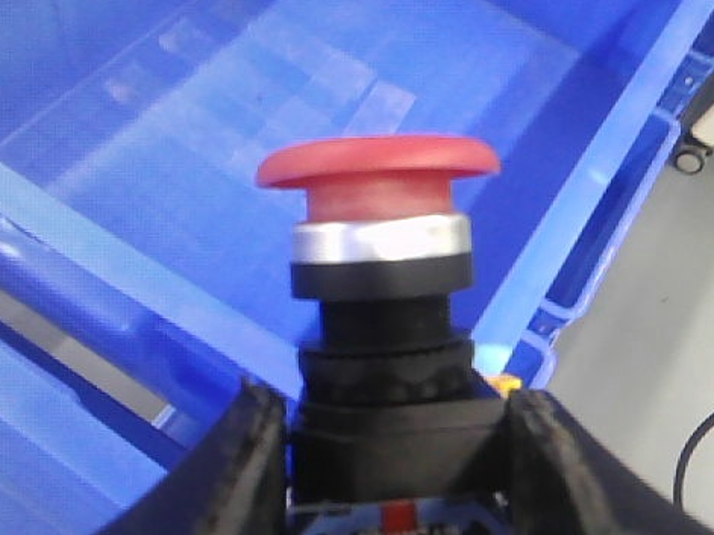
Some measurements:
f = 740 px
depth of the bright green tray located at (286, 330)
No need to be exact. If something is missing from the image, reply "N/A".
N/A
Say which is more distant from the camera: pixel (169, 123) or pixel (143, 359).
Pixel (169, 123).
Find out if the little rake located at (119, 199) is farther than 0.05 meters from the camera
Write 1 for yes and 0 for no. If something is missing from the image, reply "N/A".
N/A
